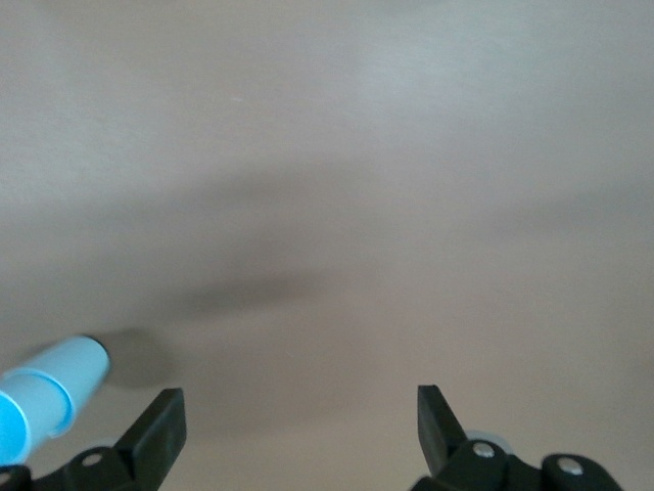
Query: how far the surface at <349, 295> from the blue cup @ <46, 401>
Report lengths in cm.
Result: Estimated: 30.1 centimeters.
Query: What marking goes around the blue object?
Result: a raised ring
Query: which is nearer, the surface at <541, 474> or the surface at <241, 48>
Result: The surface at <541, 474> is closer.
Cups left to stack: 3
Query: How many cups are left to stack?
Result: There are 3 cups left to stack.
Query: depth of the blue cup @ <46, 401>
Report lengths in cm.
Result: Somewhere near 35.5 centimeters.
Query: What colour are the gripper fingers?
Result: Black
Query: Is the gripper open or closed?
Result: wide open
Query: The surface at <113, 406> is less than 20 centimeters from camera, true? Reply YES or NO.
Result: NO.
